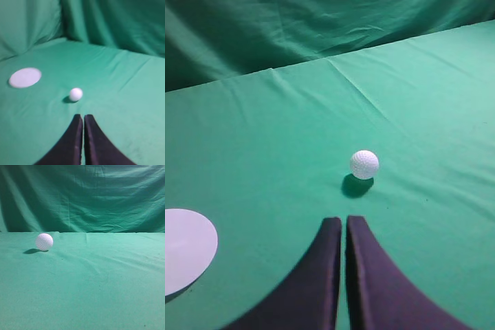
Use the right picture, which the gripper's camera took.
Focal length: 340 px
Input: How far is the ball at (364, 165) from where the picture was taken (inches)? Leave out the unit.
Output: 17.1
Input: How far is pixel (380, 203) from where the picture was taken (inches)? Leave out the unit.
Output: 16.9
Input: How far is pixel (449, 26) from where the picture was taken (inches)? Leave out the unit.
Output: 35.2
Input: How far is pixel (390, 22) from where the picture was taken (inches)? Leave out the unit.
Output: 32.5
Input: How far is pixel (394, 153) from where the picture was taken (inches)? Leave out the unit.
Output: 19.7
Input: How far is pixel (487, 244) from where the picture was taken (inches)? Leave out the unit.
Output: 14.8
